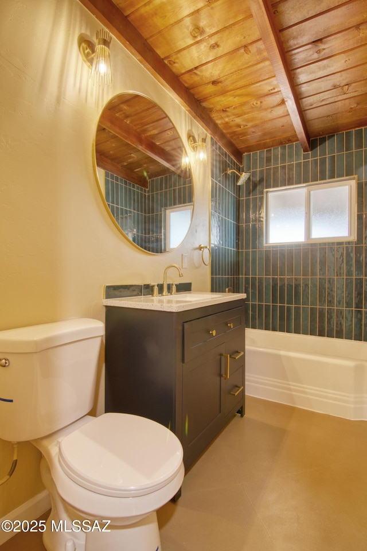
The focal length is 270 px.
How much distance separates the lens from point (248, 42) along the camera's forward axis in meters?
1.62

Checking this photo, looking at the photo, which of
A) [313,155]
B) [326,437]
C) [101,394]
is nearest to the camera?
[101,394]

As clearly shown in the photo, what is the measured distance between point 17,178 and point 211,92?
1.69m

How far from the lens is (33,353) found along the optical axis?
2.98 ft

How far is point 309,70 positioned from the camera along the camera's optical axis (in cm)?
187

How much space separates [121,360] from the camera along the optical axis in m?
1.37

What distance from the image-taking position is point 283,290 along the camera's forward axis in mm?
2934

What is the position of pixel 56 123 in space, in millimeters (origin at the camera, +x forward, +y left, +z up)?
(1175, 558, 669)

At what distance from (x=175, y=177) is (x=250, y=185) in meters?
1.47

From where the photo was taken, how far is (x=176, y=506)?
121 cm

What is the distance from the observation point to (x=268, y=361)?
89.6 inches

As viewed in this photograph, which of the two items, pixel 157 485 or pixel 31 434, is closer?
pixel 157 485

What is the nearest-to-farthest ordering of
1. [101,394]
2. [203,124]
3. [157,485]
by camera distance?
[157,485]
[101,394]
[203,124]

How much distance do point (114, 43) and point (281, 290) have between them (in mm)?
2523

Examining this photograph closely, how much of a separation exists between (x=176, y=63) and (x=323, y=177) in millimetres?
1801

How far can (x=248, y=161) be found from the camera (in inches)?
123

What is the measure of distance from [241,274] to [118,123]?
2.15 metres

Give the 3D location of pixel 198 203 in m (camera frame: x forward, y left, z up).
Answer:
(2.29, -0.13, 0.62)

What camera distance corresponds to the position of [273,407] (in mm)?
2129

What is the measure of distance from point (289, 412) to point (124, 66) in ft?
8.50

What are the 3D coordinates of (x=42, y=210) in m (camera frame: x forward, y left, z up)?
(1.13, 0.60, 0.28)

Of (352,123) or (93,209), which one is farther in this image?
(352,123)
